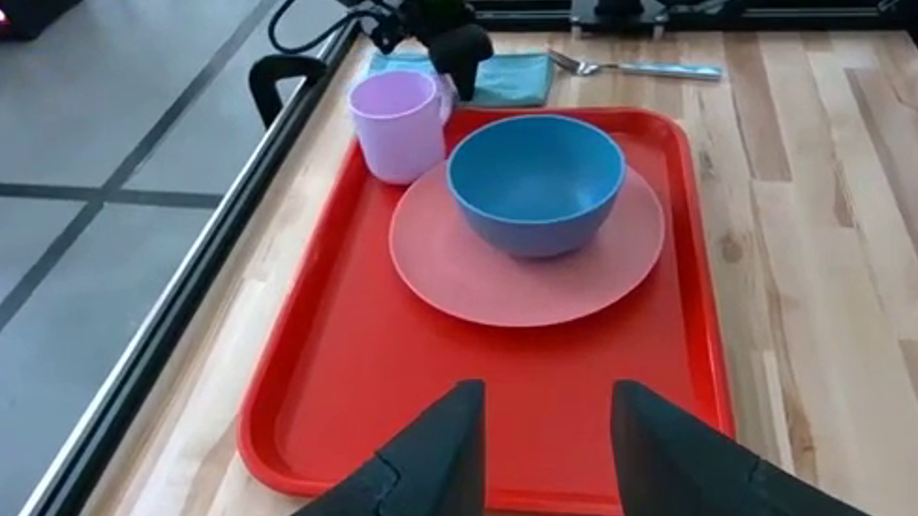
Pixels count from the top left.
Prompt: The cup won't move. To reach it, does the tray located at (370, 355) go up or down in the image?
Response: up

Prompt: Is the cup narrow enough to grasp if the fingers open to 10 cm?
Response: yep

